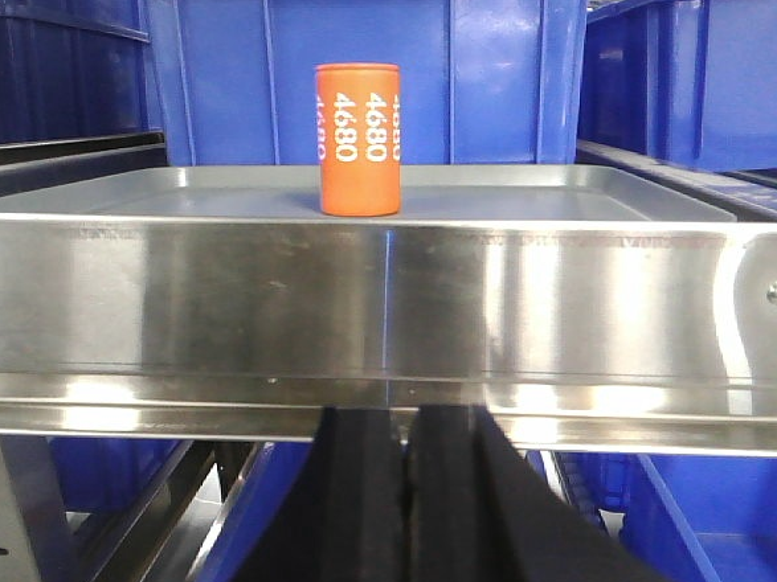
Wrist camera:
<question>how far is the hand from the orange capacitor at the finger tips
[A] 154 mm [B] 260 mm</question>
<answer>[B]</answer>
